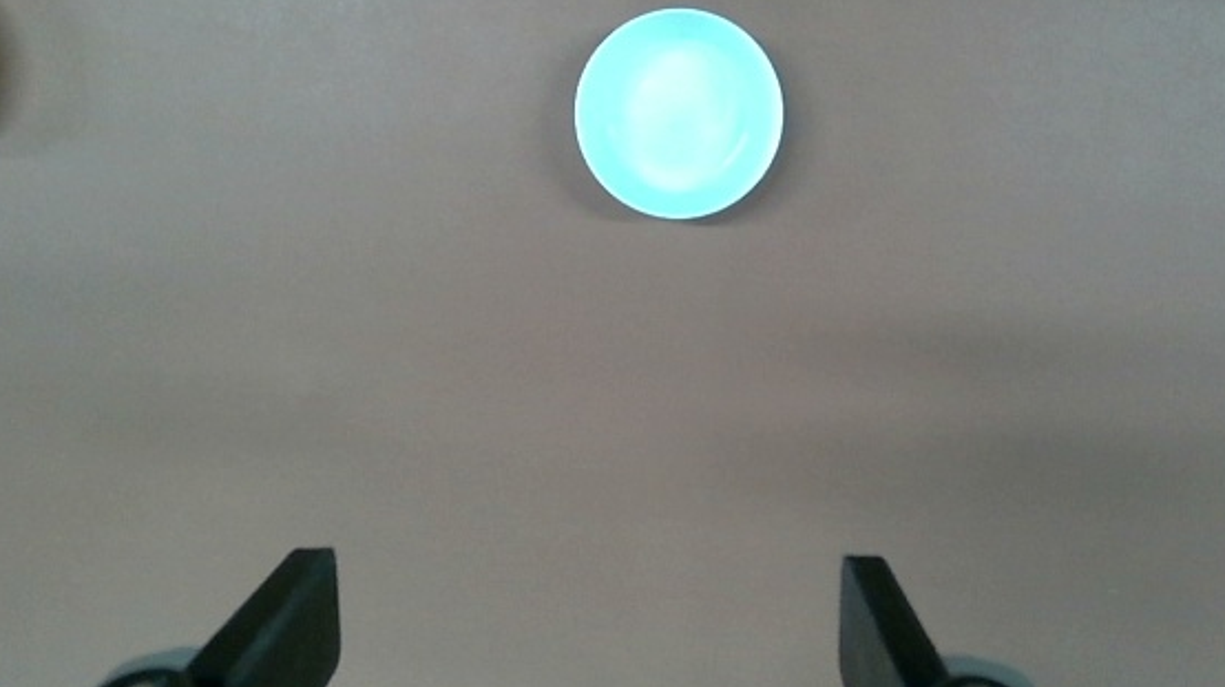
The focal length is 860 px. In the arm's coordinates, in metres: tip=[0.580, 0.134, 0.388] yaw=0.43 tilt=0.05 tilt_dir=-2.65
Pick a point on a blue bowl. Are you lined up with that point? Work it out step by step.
Blue bowl: pixel (682, 113)
Spot straight below the gripper: (658, 279)
Error right in the picture ≈ 0.017 m
Error up in the picture ≈ 0.106 m
Picture right, in the arm's axes = (cos(yaw), sin(yaw)) = (cos(0.43), sin(0.43)) = (0.909, 0.417)
Picture up, in the arm's axes = (-sin(yaw), cos(yaw)) = (-0.417, 0.909)
Move = error right × picture right + error up × picture up = 0.017 × (0.909, 0.417) + 0.106 × (-0.417, 0.909) = (-0.029, 0.103) m
New position = tip + move = (0.580, 0.134) + (-0.029, 0.103) = (0.551, 0.237) m
Distance to move = √((-0.029)² + 0.103²) = 0.107 m
Lined up (within 0.02 m)? 0.107 ≥ 0.02, so no
